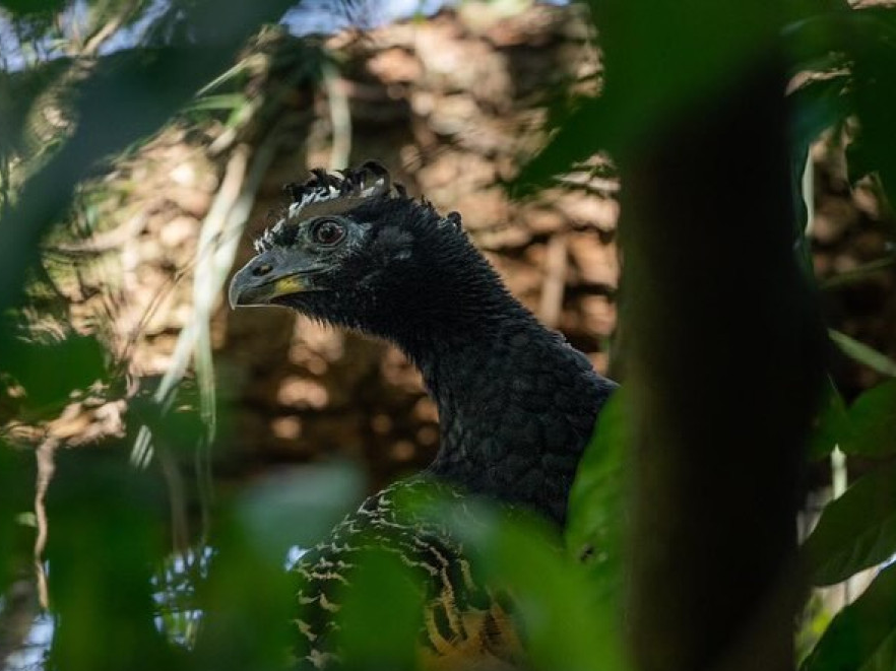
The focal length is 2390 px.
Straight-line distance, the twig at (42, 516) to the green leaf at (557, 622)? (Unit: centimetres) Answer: 22.0 cm.
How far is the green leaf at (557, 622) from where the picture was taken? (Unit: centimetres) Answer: 91.0 cm.
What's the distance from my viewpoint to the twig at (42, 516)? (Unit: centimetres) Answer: 98.3 cm.
